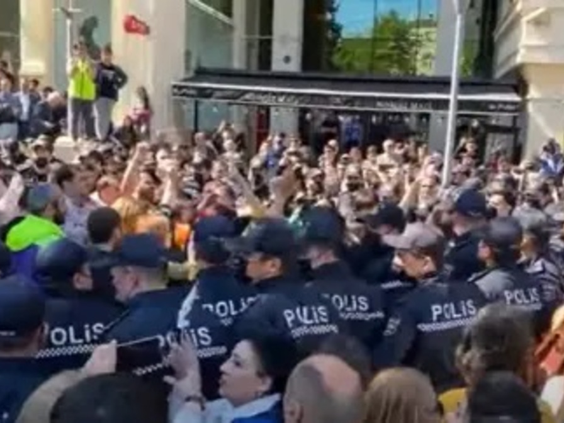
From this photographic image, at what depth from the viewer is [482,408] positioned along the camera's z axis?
289 cm

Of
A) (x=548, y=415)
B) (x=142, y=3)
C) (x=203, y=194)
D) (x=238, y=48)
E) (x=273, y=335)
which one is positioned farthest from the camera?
(x=238, y=48)

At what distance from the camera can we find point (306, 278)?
18.3 ft

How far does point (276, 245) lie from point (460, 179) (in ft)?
26.6

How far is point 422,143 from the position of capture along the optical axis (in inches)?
914

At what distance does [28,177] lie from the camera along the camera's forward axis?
995 centimetres

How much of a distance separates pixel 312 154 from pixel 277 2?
51.2ft

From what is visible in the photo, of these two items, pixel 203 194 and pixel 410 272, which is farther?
pixel 203 194

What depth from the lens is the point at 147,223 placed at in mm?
6506

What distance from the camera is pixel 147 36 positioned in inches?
881

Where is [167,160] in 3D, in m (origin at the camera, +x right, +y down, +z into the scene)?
(-1.10, -0.49, 10.27)

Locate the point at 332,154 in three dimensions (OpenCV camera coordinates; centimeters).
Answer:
(76, -85, 1590)

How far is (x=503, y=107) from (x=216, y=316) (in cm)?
1758

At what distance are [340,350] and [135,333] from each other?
1.01 m

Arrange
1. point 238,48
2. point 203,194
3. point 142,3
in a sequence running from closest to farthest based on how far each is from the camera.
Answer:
point 203,194 < point 142,3 < point 238,48

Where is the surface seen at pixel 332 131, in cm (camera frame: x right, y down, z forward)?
(120, -192, 2551)

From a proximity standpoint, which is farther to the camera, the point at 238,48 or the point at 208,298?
the point at 238,48

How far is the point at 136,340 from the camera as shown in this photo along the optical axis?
4.27m

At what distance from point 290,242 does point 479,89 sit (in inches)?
711

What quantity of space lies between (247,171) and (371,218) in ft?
23.2

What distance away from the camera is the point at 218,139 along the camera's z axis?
18453 mm

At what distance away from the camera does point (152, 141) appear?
17.7 m

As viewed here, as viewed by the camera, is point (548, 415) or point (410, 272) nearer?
point (548, 415)
